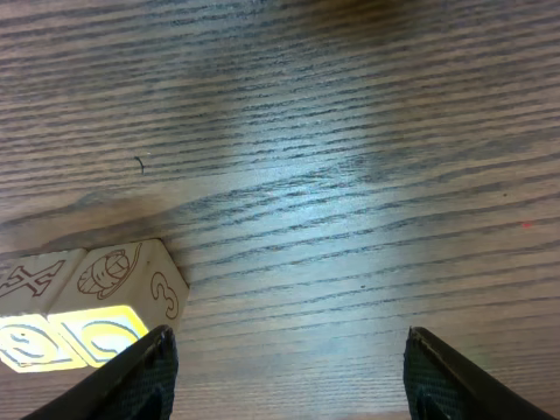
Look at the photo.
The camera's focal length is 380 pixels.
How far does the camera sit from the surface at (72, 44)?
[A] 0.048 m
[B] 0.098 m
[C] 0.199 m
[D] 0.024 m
B
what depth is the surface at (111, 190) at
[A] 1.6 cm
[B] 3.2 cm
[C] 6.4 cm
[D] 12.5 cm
D
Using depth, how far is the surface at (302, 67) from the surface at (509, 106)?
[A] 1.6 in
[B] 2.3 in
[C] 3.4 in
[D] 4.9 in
B
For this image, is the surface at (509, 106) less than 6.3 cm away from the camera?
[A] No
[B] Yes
A
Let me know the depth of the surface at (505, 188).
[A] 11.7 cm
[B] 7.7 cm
A
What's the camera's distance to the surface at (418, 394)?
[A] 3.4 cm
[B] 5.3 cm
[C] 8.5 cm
C
